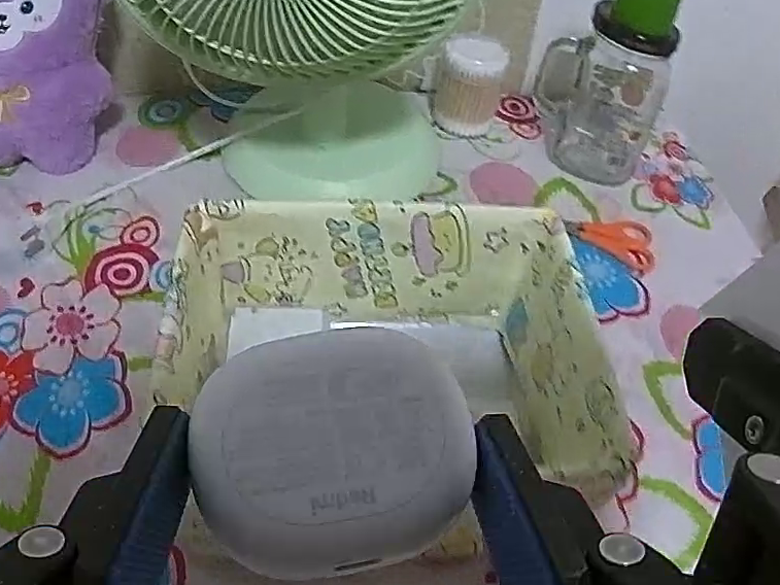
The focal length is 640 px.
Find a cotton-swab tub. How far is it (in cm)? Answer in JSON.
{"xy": [471, 84], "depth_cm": 49.9}
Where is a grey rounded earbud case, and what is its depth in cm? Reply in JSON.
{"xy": [332, 450], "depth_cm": 10.4}
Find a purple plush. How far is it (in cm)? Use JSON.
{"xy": [31, 33], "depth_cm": 41.5}
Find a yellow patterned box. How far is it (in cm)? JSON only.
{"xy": [371, 249], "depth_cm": 33.7}
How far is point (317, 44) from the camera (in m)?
0.320
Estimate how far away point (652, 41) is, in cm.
40.1
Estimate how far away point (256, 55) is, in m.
0.331
